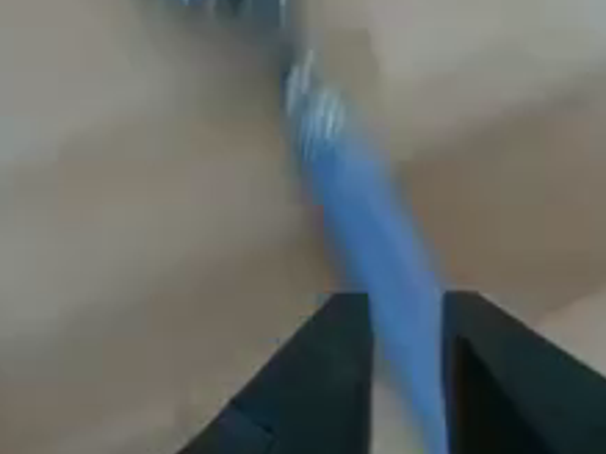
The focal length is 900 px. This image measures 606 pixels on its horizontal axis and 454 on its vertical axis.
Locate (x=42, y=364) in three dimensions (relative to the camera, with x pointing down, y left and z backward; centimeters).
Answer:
(2.8, 5.3, -18.5)

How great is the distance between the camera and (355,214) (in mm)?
183

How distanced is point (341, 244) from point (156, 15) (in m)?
0.060

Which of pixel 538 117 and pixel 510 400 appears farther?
pixel 538 117

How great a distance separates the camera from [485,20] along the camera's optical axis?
182 mm

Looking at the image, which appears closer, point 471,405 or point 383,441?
point 471,405

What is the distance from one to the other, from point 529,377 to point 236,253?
11.0cm

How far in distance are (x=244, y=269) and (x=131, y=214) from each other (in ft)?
0.084

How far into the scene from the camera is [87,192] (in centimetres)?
18.2

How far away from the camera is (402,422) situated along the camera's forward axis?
191 mm

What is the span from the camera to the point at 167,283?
0.606 feet

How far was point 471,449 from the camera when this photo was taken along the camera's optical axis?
9.1 cm

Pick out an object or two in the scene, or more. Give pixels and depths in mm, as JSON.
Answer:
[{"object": "lavender-handled spoon", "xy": [267, 4], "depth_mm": 177}]

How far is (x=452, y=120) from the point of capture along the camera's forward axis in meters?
0.184

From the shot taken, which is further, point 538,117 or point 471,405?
point 538,117

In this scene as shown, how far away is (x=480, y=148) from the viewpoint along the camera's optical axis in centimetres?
18.5

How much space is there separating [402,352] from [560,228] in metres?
0.042

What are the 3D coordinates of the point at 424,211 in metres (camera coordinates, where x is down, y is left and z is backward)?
(-0.003, -0.025, -0.186)
